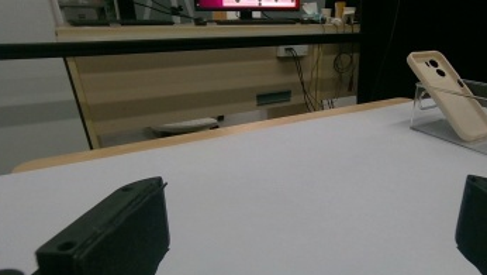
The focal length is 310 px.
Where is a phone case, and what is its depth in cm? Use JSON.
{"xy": [470, 121], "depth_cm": 45.4}
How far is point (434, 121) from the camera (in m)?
0.50
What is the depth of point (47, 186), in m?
0.33
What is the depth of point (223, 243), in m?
0.25
